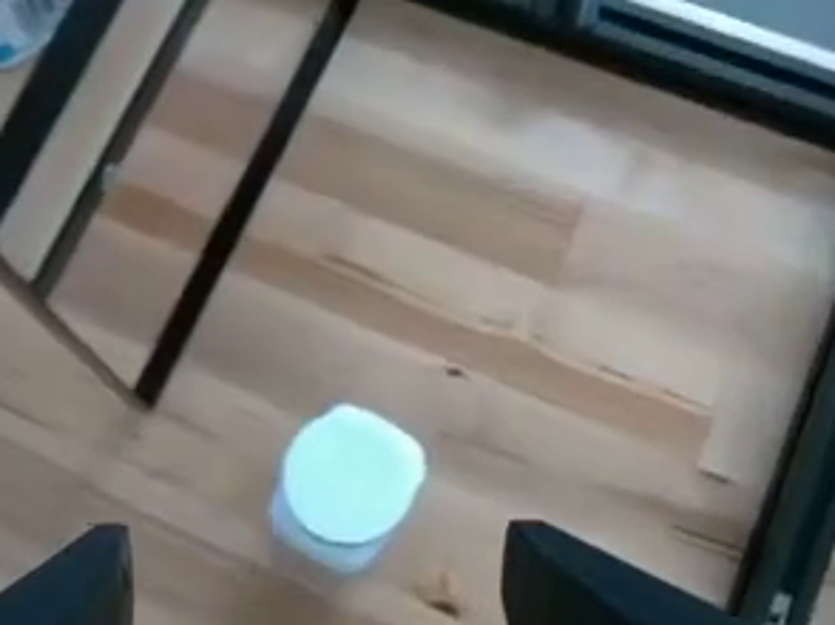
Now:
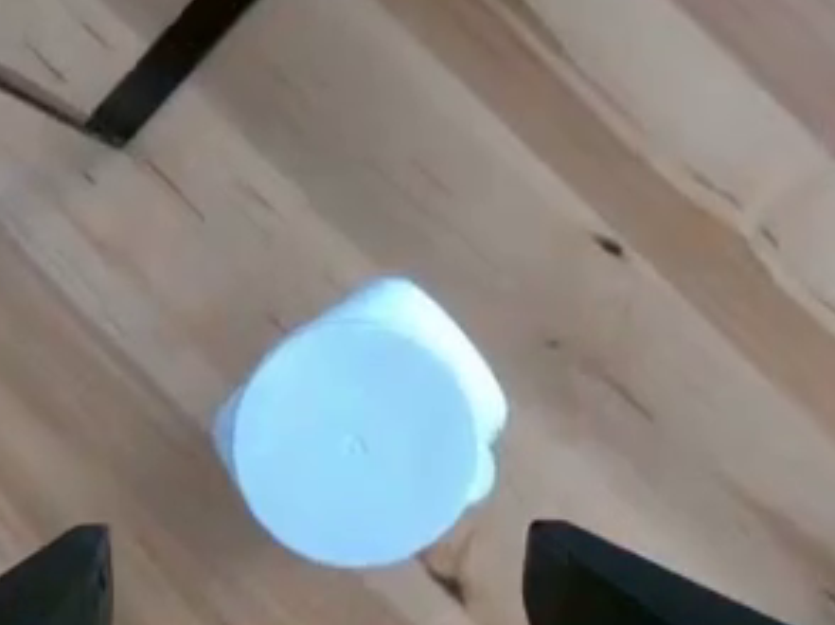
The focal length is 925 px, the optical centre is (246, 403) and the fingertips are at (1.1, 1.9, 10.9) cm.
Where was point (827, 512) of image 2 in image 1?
[648, 479]
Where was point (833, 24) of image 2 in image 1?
[516, 224]
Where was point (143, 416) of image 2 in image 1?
[213, 568]
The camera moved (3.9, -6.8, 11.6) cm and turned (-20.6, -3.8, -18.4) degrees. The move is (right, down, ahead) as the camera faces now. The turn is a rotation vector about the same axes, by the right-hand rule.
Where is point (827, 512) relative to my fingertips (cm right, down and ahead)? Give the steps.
Match in image 1: (648, 479)
Lens distortion: small
With the camera's turn undone = (648, 479) rotated by (20.6, 3.8, 18.4) degrees = (735, 284)
Parallax in y = 284 − 512 = -228 px
Pixels from centre = 284 − 403 = -119 px
Depth = (focal length × move down − pixels from centre × move ahead) / parallax = (925 × (-6.8) − (-119) × 11.6) / (-228) = (-6290 − (-1380.4)) / (-228) = -4909.6 / (-228) = 21.5 cm
Right of the camera ≈ 13.7 cm
Down from the camera ≈ 2.6 cm
From the fingertips = (right, down, depth) − fingertips = (13.7, 2.6, 21.5) − (1.1, 1.9, 10.9) = (12.6, 0.7, 10.6) cm
Between the fingers? no
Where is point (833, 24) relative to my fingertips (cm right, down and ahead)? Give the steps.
Match in image 1: (516, 224)
Lens distortion: small
With the camera's turn undone = (516, 224) rotated by (20.6, 3.8, 18.4) degrees = (733, -39)
Parallax in x = 733 − 833 = -100 px
Pixels from centre = 733 − 246 = 487 px
Depth = (focal length × move right − pixels from centre × move ahead) / parallax = (925 × 3.9 − 487 × 11.6) / (-100) = (3607.5 − 5649.2) / (-100) = -2041.7 / (-100) = 20.4 cm
Right of the camera ≈ 13.1 cm
Down from the camera ≈ -8.5 cm
From the fingertips = (right, down, depth) − fingertips = (13.1, -8.5, 20.4) − (1.1, 1.9, 10.9) = (12.0, -10.4, 9.5) cm
Between the fingers? no
